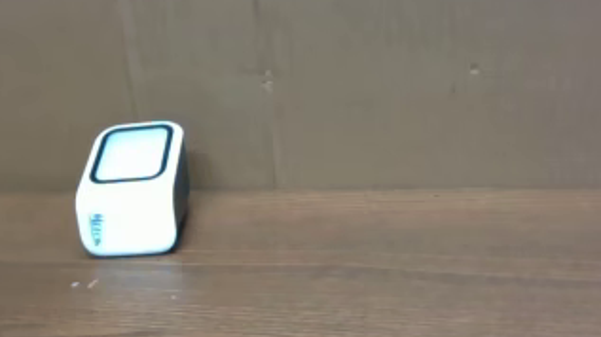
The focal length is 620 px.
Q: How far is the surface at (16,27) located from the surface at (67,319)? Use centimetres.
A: That's roughly 35.7 centimetres.
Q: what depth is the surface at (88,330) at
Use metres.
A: Estimated at 0.436 metres.
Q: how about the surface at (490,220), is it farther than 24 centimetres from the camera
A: yes
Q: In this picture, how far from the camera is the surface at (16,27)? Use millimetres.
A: Depth: 649 millimetres.
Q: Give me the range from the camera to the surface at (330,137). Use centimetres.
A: It's 62.0 centimetres away.
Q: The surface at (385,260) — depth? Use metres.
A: Depth: 0.501 metres.
